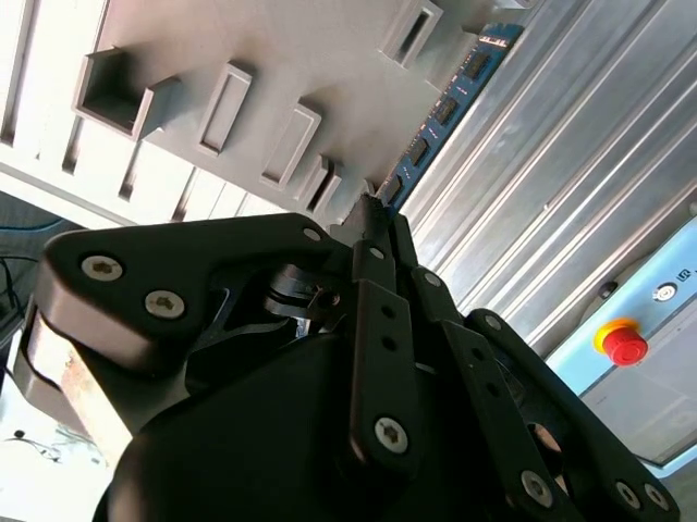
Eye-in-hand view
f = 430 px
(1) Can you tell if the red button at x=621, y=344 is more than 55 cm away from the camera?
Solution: no
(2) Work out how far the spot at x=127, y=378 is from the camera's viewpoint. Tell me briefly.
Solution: It's about 7.3 cm away.
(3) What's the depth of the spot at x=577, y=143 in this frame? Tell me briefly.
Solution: The spot at x=577, y=143 sits about 29.9 cm away.
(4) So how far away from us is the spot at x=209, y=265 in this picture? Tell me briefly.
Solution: It's roughly 9.0 cm from the lens.
